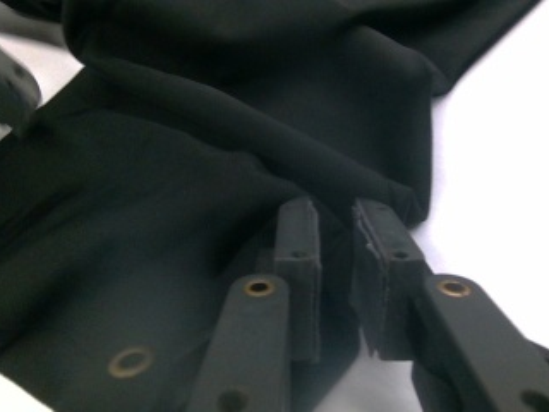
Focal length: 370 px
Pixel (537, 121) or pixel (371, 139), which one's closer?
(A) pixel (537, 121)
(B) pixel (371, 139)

(B)

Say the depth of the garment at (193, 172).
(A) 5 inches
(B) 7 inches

(A)

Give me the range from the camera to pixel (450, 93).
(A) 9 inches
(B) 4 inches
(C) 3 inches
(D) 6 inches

(D)

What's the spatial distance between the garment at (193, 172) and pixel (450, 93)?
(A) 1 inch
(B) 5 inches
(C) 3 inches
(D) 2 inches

(B)

